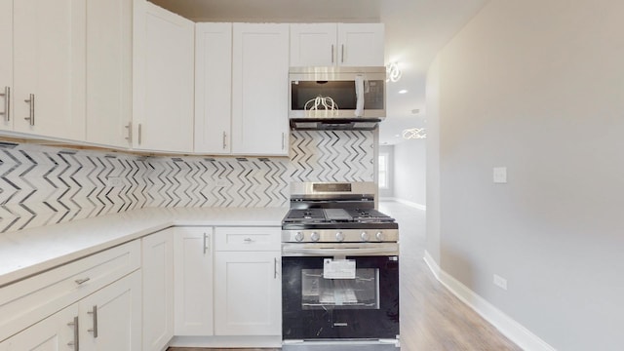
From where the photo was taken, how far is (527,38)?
1954 mm

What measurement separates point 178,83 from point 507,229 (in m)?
2.77

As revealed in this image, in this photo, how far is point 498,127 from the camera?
226cm

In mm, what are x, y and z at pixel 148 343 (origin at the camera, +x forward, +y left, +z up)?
(1623, 966, -995)

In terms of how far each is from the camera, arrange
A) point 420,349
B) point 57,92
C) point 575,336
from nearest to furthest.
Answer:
1. point 57,92
2. point 575,336
3. point 420,349

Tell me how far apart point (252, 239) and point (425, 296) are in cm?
196

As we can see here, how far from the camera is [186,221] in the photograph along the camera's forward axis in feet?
6.08

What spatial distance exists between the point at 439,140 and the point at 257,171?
7.35ft

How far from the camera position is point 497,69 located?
89.3 inches

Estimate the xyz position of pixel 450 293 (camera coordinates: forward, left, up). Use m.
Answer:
(2.83, -1.43, -1.22)

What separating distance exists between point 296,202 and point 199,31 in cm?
158

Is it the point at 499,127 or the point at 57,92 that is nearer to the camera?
the point at 57,92

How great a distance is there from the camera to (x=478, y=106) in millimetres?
2531

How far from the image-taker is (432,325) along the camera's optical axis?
2244 millimetres

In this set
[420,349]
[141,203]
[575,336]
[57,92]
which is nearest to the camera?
[57,92]

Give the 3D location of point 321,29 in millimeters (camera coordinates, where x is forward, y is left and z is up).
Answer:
(2209, -75, 1173)

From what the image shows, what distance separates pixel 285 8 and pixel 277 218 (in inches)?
74.7

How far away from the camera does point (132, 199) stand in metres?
2.30

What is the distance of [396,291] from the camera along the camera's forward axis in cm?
177

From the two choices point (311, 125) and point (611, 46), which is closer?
point (611, 46)

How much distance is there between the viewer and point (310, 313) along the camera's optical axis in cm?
178

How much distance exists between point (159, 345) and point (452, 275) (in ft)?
8.94

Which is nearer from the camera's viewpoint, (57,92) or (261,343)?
(57,92)
